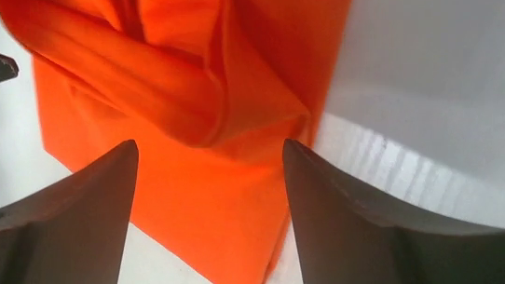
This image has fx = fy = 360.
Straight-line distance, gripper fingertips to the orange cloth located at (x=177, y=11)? 2.8 in.
